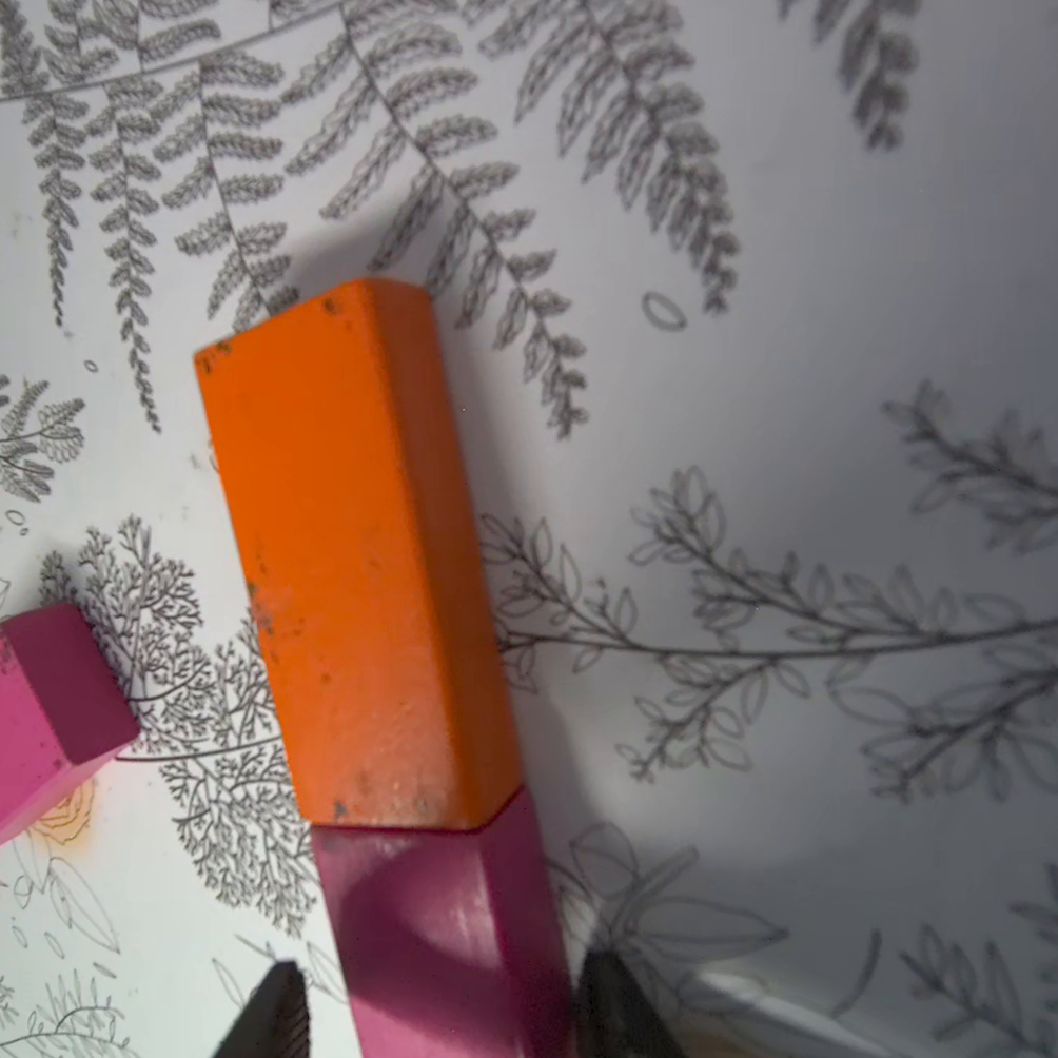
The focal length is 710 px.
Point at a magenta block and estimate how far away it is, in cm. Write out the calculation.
Pixel: (453, 1032)
Endpoints: (361, 1044), (571, 1002)
Size in pixels = sqrt((571 - 361)^2 + (1044 - 1002)^2) = 214 px
True size: about 2.9 cm
Depth = focal length * true size / size in pixels = 710 * 2.9 / 214 = 9.6 cm
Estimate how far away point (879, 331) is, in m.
0.066
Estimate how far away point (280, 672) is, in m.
0.090
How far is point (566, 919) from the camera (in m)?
0.095
